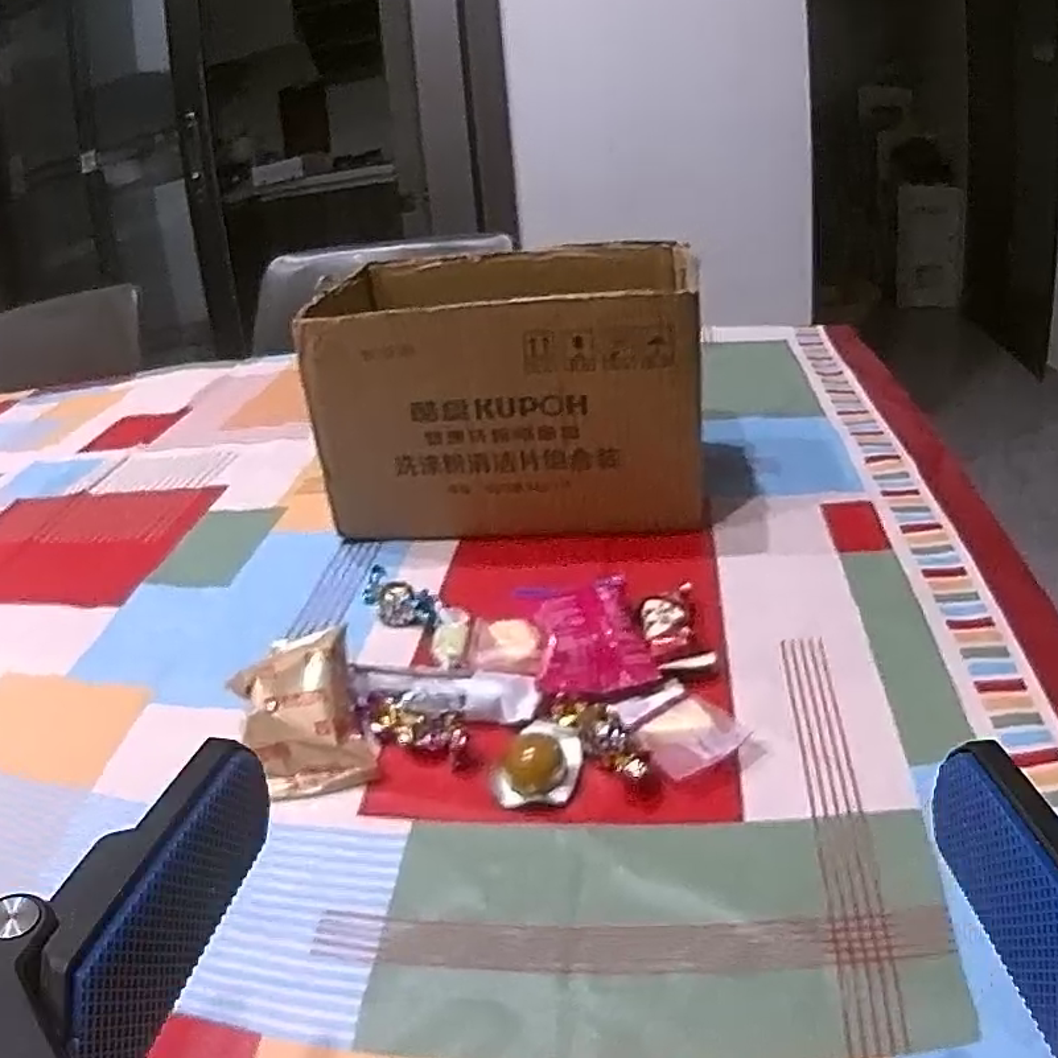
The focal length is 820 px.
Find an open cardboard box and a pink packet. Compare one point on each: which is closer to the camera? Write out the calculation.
Open cardboard box: pixel (511, 398), depth ~ 45.1 cm
Pink packet: pixel (591, 642), depth ~ 36.7 cm
Compare the depths: 36.7 < 45.1
Closer: pink packet
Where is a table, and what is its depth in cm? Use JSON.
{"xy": [723, 913], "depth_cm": 25.9}
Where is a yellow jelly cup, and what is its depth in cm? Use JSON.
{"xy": [534, 765], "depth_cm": 31.6}
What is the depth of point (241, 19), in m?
3.14
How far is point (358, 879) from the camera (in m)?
0.28
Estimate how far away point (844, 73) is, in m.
3.42
